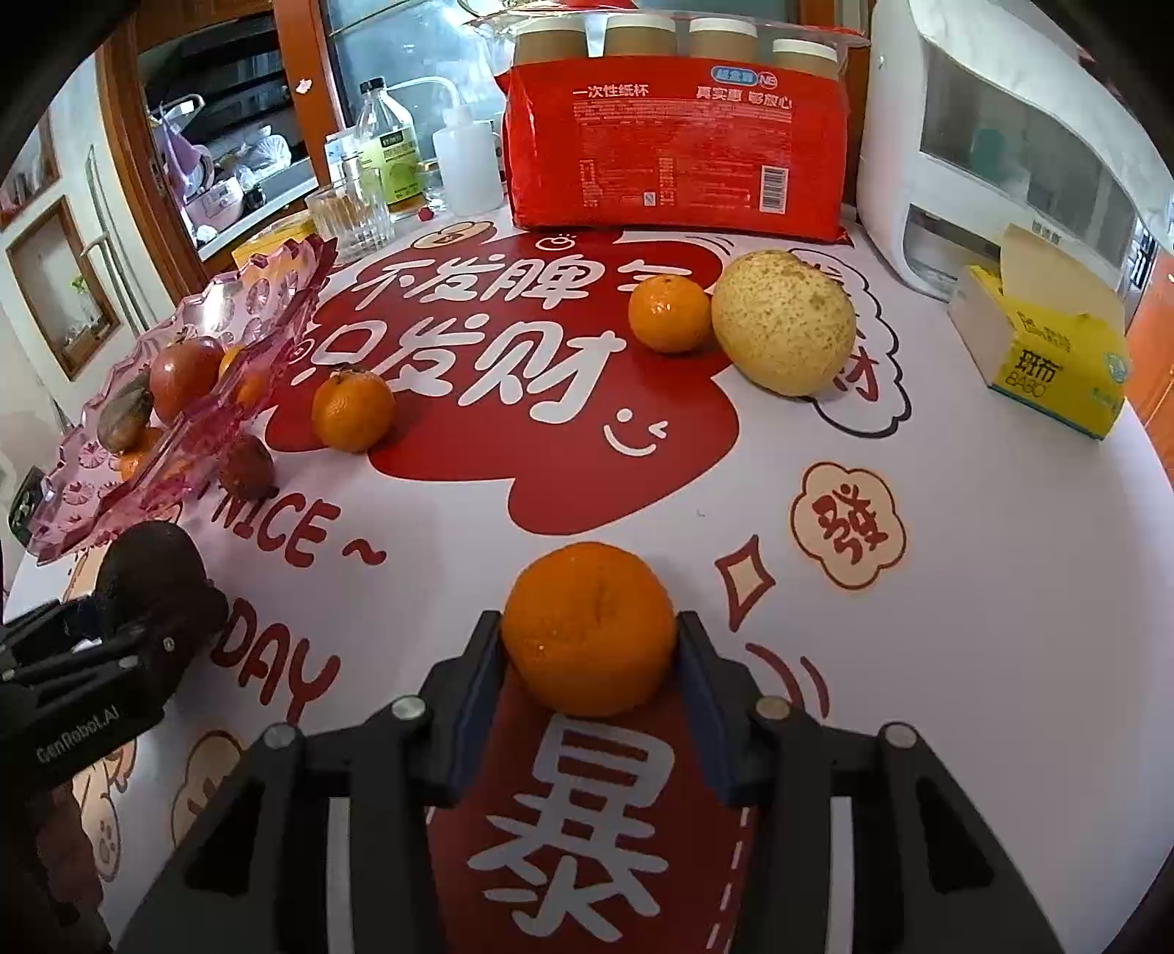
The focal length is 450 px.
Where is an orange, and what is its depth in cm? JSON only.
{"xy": [587, 627], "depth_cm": 9.9}
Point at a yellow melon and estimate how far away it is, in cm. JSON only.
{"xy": [784, 332], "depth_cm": 15.5}
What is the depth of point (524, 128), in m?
0.25
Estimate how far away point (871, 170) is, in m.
0.24
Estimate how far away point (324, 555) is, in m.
0.16
